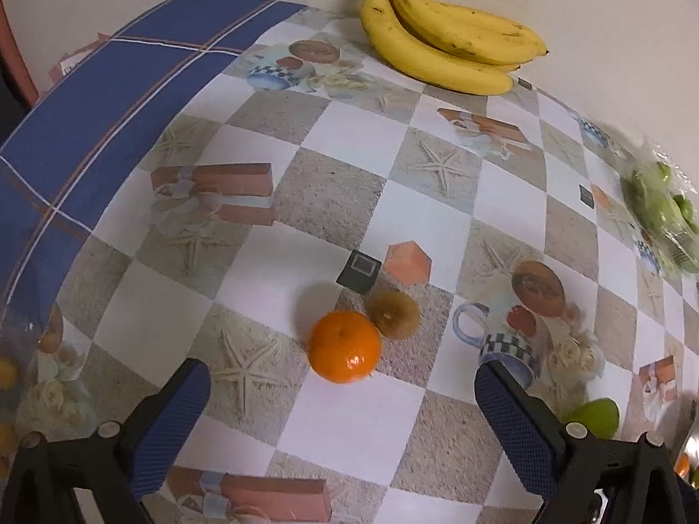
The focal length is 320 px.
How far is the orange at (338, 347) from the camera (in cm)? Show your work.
Real size ≈ 3.5 cm
Edge pixels: (308, 347), (381, 347)
Apparent size = 381 - 308 = 73 px
Depth = focal length * real size / apparent size = 320 * 3.5 / 73 = 15.3 cm
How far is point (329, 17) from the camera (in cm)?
31.4
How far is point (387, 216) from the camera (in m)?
0.211
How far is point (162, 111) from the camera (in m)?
0.230
